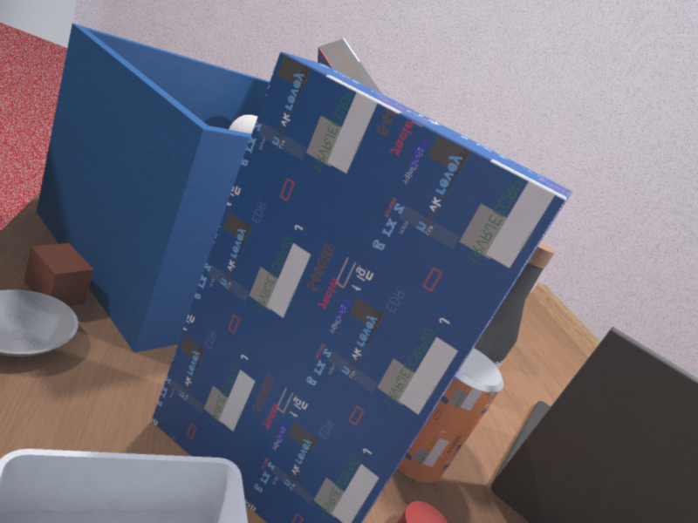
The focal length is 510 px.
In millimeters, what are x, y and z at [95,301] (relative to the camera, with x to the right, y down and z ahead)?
(-252, 40, 511)

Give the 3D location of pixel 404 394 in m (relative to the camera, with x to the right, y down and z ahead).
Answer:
(0.033, 0.079, 0.305)

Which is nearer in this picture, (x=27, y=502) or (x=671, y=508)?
(x=27, y=502)

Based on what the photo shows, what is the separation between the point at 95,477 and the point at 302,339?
0.497 feet

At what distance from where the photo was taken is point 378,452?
12.64 inches

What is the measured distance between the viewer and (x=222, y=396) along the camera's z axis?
0.37 m

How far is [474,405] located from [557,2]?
2.61 m

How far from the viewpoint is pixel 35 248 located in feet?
1.57

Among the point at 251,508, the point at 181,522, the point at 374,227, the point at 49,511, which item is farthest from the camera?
the point at 251,508

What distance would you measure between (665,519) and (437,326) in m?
0.30

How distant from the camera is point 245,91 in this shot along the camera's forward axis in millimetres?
695

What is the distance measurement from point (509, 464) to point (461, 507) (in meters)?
0.06

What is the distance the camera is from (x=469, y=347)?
281 mm

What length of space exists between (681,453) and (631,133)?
2355 mm

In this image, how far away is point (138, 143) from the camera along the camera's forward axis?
44.9cm

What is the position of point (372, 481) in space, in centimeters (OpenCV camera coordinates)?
(1.5, 14.0, 32.7)

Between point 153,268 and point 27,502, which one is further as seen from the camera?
point 153,268

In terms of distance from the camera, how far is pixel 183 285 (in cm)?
46.6

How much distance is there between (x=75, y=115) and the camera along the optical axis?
52.6cm

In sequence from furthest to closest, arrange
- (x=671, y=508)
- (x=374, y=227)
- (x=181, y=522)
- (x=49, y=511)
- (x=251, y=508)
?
(x=671, y=508) > (x=251, y=508) > (x=181, y=522) > (x=49, y=511) > (x=374, y=227)

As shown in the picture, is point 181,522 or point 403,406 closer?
point 403,406

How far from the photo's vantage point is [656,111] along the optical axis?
7.580 ft

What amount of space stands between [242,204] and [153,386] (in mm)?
211
